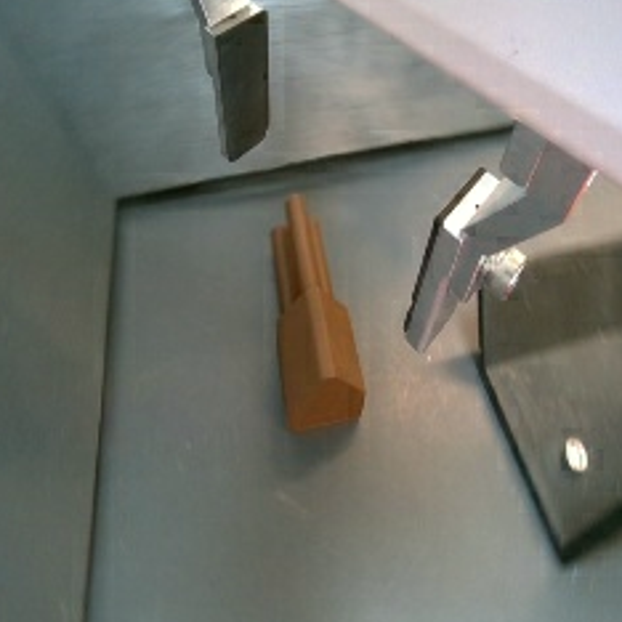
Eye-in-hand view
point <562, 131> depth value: 0.062 metres
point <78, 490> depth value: 0.187 metres
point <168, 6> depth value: 0.276 metres
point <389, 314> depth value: 0.253 metres
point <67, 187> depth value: 0.251 metres
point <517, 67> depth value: 0.063 metres
